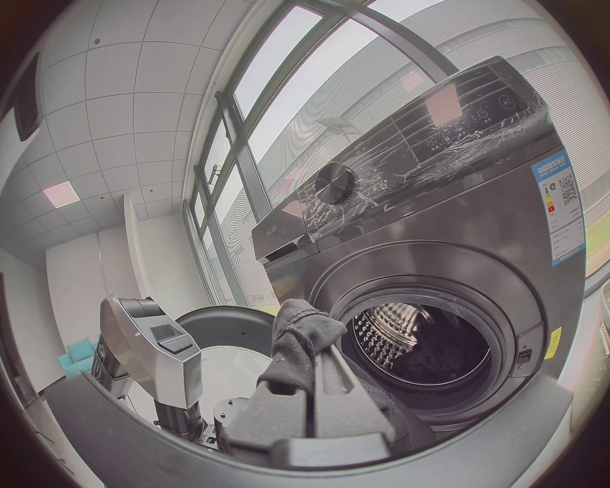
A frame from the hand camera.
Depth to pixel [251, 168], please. Approx. 1430 mm
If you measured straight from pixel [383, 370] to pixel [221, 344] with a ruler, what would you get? Approx. 385 mm
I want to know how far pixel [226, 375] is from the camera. Approx. 252 mm
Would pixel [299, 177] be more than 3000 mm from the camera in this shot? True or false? False
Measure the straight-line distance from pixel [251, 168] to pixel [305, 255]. Approx. 1437 mm
